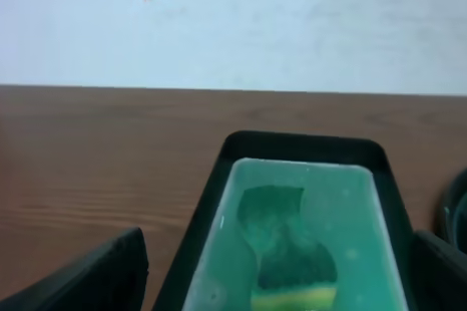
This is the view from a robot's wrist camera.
Q: distance left right from fingers to the green sponge at 296,285? I need it in centimetres.
A: 1.4 cm to the right or so.
Q: How far ahead of your fingertips is the green sponge at 296,285, counting only the way the gripper faces? I need it in centimetres.
A: 9.1 cm from the fingertips.
Q: To point my fingers straight at the green sponge at 296,285, up or down in my image?
A: Down, as the camera sees it.
